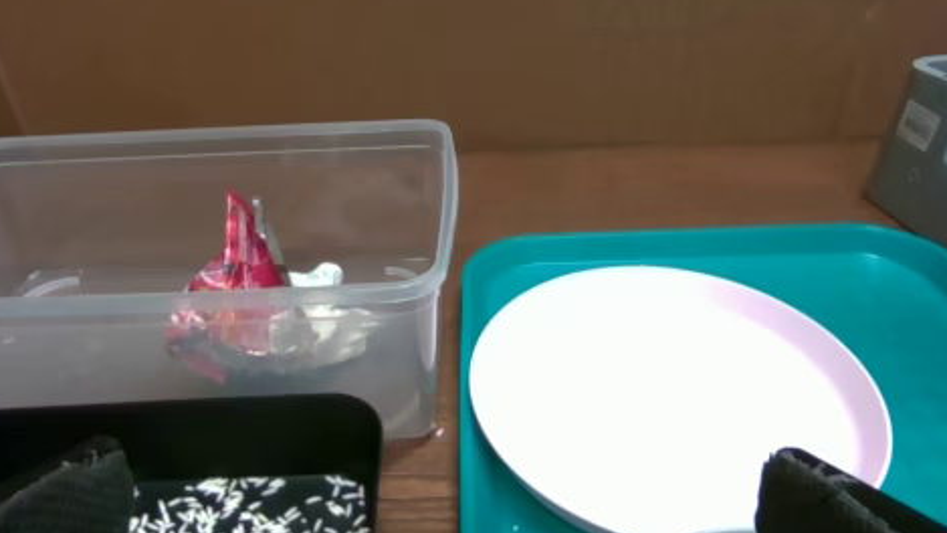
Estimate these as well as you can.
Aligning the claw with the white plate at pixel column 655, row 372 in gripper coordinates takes 107 mm right and 138 mm down.
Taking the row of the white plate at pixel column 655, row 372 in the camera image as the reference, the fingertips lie below it.
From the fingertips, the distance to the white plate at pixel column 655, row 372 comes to 269 mm.
